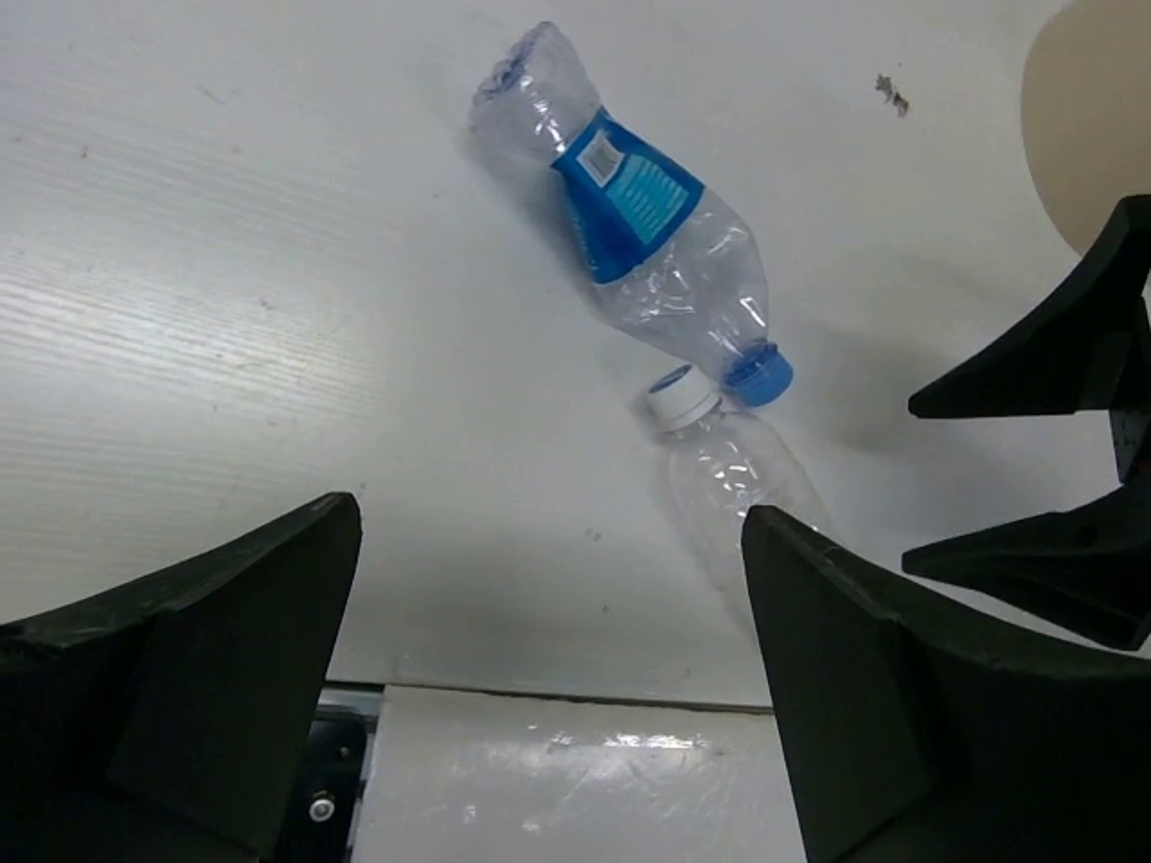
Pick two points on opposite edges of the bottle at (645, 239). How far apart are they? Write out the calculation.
Physical span ≈ 20.8 cm
Opposite edges: (489, 77), (787, 387)
Apparent span = √((787 - 489)² + (387 - 77)²) = 430 px
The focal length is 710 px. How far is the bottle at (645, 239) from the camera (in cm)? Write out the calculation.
Depth = focal length · physical span / apparent span = 710 · 20.8 / 430 = 34.3 cm
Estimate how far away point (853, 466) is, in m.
0.426
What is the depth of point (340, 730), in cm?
31.7
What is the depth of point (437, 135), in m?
0.337
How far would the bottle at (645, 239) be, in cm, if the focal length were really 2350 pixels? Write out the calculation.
Depth = focal length · physical span / apparent span = 2350 · 20.8 / 430 = 113.7 cm
